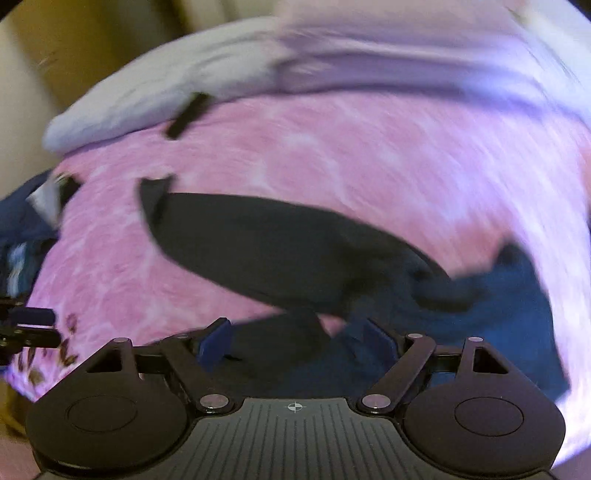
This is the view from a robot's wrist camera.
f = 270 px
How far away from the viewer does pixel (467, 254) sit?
0.324 m
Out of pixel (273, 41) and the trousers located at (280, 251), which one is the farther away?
pixel (273, 41)
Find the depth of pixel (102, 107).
0.579 m
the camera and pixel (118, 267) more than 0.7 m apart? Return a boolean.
false
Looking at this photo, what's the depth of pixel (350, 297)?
0.329 m
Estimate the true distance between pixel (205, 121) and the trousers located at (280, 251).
0.403 m
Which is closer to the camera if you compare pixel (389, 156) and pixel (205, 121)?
pixel (389, 156)
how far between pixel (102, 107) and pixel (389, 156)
0.774 m
